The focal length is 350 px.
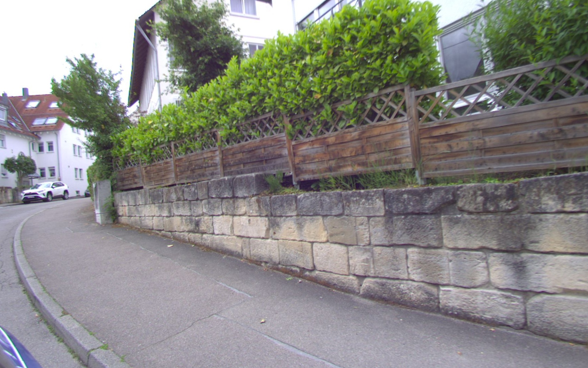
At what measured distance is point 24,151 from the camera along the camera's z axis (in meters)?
35.5

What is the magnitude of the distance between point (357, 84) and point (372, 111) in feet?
1.15

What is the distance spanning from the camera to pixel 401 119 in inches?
146

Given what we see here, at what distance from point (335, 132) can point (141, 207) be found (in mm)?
5374

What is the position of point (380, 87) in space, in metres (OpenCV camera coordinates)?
(0.96, -1.04, 3.86)

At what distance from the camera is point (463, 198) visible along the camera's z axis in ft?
9.52

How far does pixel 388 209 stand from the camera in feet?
10.8

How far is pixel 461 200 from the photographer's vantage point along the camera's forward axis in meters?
2.92

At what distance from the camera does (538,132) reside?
2.97m

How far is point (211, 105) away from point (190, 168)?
1.40m

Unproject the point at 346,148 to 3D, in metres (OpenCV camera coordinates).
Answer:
(0.64, -0.41, 4.20)

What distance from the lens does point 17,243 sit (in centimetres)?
760

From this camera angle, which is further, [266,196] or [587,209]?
[266,196]

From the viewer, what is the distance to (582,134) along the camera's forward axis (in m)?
2.83

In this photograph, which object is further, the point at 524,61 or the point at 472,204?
the point at 524,61

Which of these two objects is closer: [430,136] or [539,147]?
[539,147]

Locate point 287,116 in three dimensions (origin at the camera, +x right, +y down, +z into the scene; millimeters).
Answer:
(-93, -910, 4780)

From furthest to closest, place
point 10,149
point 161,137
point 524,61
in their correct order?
point 10,149 → point 161,137 → point 524,61

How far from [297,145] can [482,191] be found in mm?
2459

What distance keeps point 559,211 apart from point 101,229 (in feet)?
29.5

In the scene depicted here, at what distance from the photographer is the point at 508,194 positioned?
2.72 metres

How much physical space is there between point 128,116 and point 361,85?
9.90m

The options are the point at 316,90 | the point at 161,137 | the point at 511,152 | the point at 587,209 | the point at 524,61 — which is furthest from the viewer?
the point at 161,137
